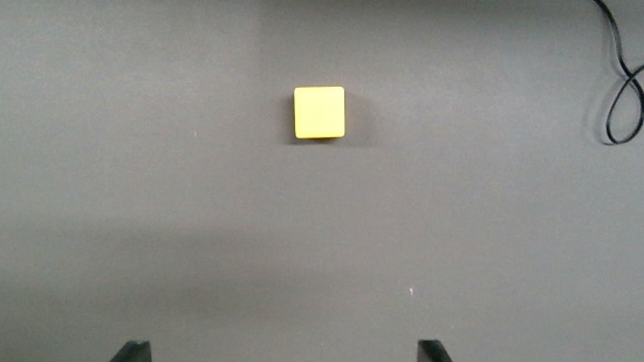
[INFO] estimated width of the block (centimeters): 5
[INFO] distance camera to the block (centimeters): 46
